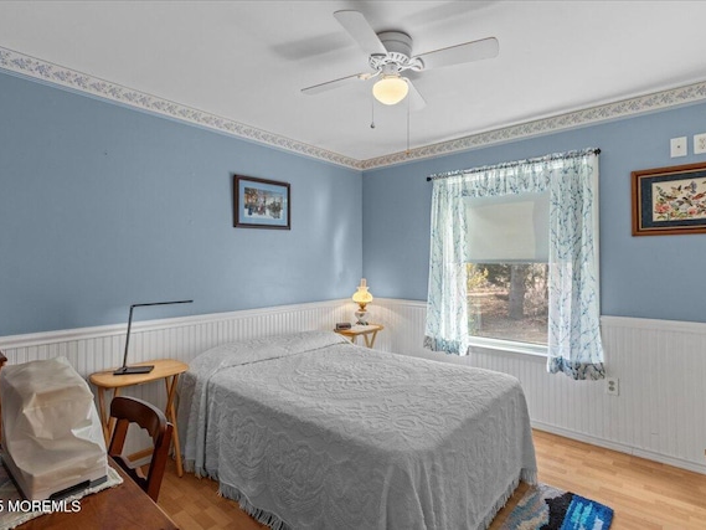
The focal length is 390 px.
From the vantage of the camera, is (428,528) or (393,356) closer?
(428,528)

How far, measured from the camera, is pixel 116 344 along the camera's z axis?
8.70 ft

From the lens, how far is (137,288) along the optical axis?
2.79 metres

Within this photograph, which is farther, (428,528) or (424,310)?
(424,310)

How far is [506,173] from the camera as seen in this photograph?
3.52 meters

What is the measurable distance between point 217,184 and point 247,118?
0.61 m

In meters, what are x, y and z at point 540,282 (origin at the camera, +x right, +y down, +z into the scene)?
(1.69, 0.16, 3.48)

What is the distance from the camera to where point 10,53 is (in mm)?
2234

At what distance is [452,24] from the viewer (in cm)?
198

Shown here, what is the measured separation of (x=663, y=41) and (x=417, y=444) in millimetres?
2510

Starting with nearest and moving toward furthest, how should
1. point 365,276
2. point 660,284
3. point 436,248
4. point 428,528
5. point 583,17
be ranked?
1. point 428,528
2. point 583,17
3. point 660,284
4. point 436,248
5. point 365,276

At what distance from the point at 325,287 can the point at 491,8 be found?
3.00 m

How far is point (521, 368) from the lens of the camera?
11.3 ft

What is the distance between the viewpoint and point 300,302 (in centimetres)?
400

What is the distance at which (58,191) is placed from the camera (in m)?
2.44

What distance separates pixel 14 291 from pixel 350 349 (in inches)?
91.9

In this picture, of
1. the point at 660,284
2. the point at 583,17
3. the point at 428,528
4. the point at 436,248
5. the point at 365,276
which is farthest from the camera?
the point at 365,276

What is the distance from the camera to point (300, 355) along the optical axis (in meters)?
3.14

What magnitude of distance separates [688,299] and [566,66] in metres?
1.83

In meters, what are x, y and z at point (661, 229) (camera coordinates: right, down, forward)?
(2.24, -0.26, 2.80)

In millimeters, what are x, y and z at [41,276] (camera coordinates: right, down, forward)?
(-1906, 68, 2368)

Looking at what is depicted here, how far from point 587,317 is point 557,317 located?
21 centimetres

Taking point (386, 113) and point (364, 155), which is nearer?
point (386, 113)
